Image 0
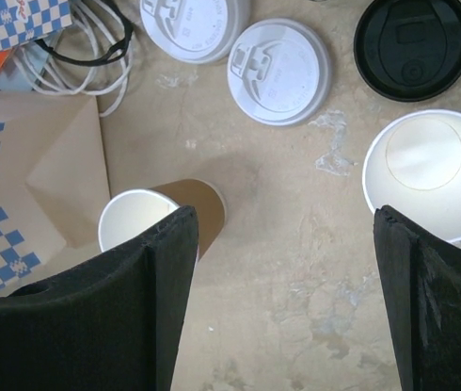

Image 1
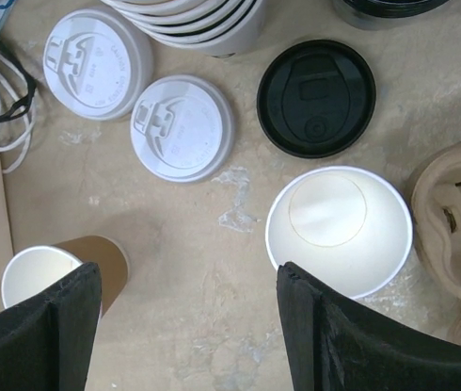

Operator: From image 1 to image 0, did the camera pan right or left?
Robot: Left
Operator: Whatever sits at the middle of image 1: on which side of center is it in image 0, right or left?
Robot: Right
